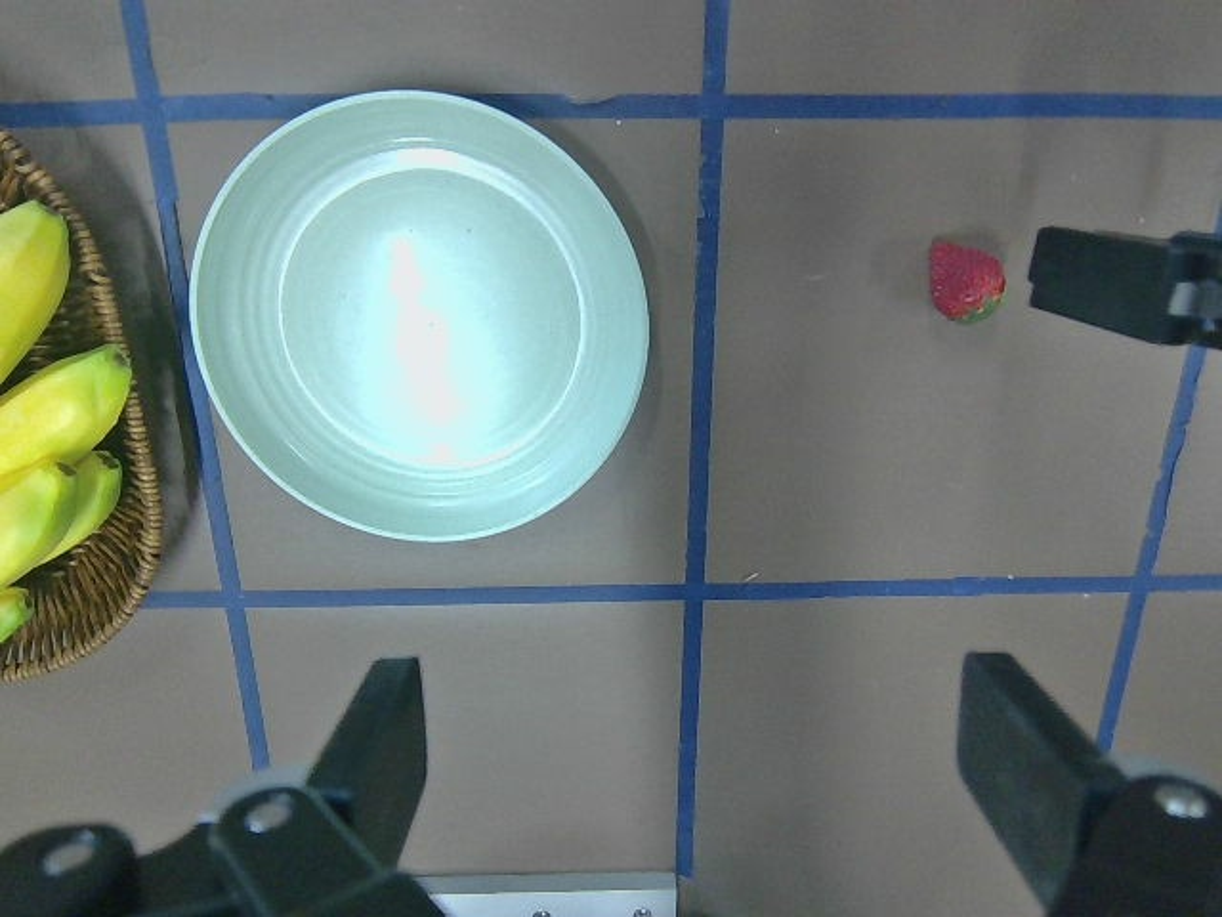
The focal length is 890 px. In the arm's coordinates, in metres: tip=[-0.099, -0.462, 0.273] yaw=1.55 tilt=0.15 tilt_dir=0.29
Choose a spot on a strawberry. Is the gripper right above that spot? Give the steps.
Strawberry: at (965, 276)
Where the gripper would land: (637, 348)
Error right in the image ≈ 0.143 m
Error up in the image ≈ 0.030 m
Image right, in the arm's axes = (cos(yaw), sin(yaw)) = (cos(1.55), sin(1.55)) = (0.021, 1.000)
Image up, in the arm's axes = (-sin(yaw), cos(yaw)) = (-1.000, 0.021)
Move = error right × image right + error up × image up = 0.143 × (0.021, 1.000) + 0.030 × (-1.000, 0.021) = (-0.027, 0.144) m
Target = tip + move = (-0.099, -0.462) + (-0.027, 0.144) = (-0.126, -0.318) m
Length of the move = √((-0.027)² + 0.144²) = 0.147 m
Lined up (within 0.02 m)? 0.147 ≥ 0.02, so no
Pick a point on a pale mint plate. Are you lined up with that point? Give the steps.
Pale mint plate: at (422, 314)
Where the gripper would land: (637, 348)
Error right in the image ≈ -0.096 m
Error up in the image ≈ 0.016 m
Image right, in the arm's axes = (cos(yaw), sin(yaw)) = (cos(1.55), sin(1.55)) = (0.021, 1.000)
Image up, in the arm's axes = (-sin(yaw), cos(yaw)) = (-1.000, 0.021)
Move = error right × image right + error up × image up = -0.096 × (0.021, 1.000) + 0.016 × (-1.000, 0.021) = (-0.018, -0.096) m
Target = tip + move = (-0.099, -0.462) + (-0.018, -0.096) = (-0.117, -0.558) m
Length of the move = √((-0.018)² + (-0.096)²) = 0.098 m
Lined up (within 0.02 m)? 0.098 ≥ 0.02, so no
